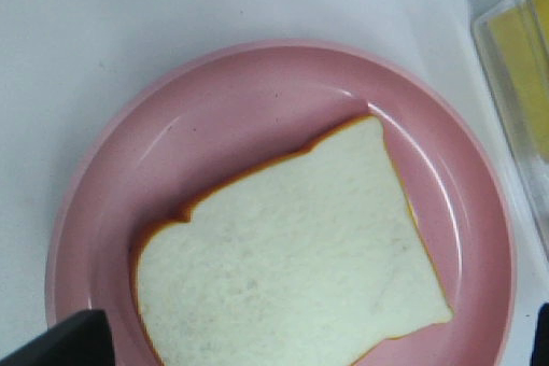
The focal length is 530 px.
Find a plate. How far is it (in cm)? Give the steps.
Location: (244, 104)
Opposite edges: (48, 263), (512, 263)
Size in pixels = 512 - 48 = 464 px
Real size: about 20.7 cm
Depth = focal length * real size / size in pixels = 530 * 20.7 / 464 = 23.6 cm
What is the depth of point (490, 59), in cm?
28.6
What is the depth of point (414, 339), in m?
0.274
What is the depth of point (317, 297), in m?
0.237
